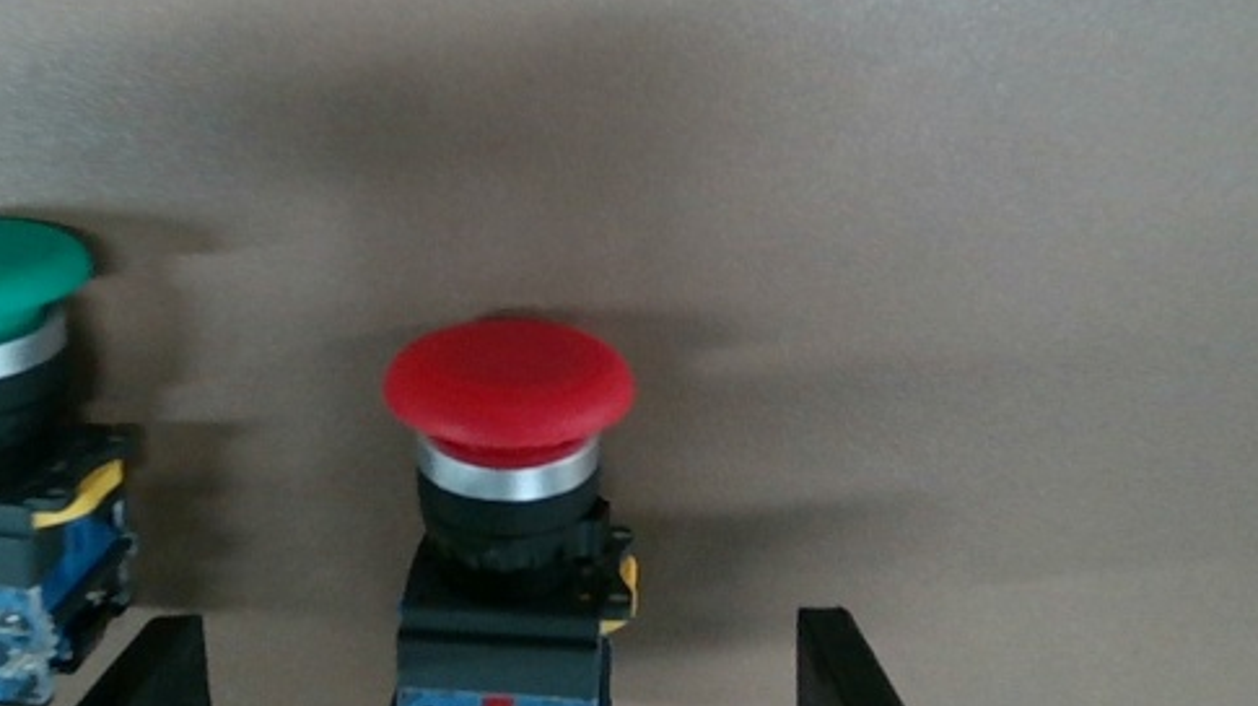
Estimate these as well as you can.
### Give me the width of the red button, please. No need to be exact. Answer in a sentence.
The real width of the red button is roughly 0.04 metres.

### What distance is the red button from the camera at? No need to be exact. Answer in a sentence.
The distance from the camera to the red button is 0.16 metres.

